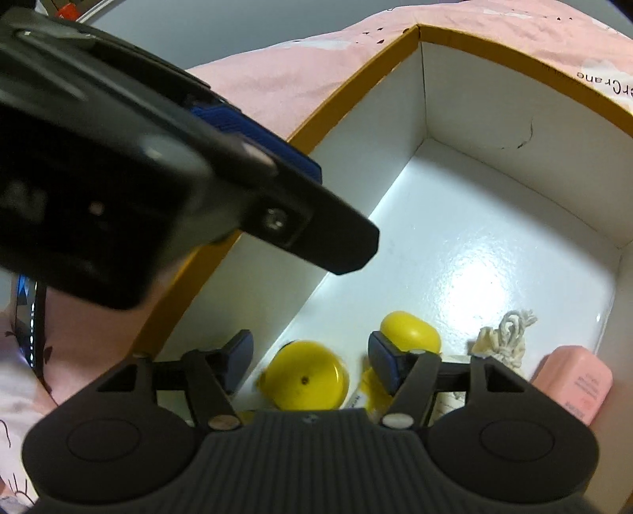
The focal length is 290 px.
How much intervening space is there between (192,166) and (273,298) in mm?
140

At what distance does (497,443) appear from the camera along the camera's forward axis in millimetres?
42

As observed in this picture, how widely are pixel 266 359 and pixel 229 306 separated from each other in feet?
0.23

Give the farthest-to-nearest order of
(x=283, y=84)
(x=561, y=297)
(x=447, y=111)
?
1. (x=283, y=84)
2. (x=447, y=111)
3. (x=561, y=297)

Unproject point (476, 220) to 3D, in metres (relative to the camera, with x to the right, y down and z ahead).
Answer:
(0.120, -0.034, 0.194)

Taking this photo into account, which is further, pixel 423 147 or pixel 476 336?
pixel 423 147

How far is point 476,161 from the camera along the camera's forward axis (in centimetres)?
20.8

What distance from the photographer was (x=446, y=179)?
0.698ft

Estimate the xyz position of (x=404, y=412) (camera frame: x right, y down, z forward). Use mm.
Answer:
(22, 35, 62)

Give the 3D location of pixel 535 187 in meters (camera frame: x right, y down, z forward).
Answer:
(0.175, -0.061, 0.179)

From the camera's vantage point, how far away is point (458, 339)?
0.17 m

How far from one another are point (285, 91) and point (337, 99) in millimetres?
124

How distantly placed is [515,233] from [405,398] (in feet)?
0.58

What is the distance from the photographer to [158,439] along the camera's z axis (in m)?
0.04

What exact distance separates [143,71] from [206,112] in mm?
29

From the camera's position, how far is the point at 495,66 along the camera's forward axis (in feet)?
0.41

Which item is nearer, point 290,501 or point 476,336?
point 290,501

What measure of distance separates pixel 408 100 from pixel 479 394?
0.19 m

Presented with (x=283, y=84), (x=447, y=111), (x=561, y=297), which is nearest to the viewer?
(x=561, y=297)

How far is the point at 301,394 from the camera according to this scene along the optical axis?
161mm

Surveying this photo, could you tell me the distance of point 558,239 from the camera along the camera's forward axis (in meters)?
0.17

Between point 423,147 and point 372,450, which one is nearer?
point 372,450

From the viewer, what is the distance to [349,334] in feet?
0.63
